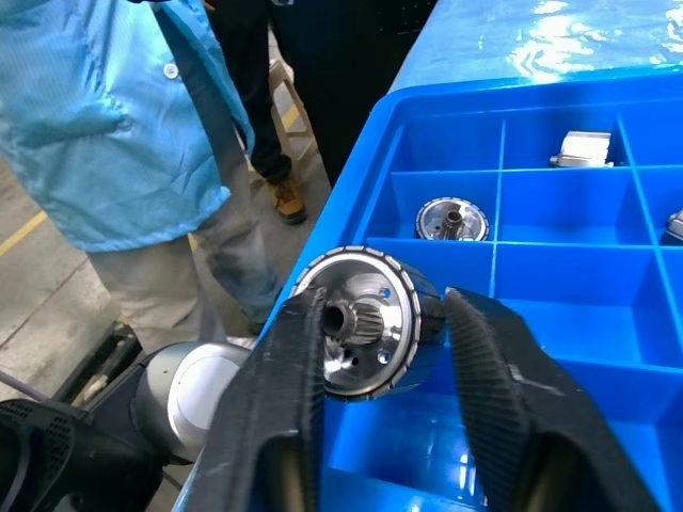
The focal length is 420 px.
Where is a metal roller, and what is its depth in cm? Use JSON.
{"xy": [382, 314], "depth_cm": 9.7}
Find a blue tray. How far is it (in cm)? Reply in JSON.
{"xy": [572, 256], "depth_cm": 16.0}
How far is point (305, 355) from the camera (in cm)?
7.1
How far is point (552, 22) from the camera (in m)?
0.405
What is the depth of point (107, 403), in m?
0.293
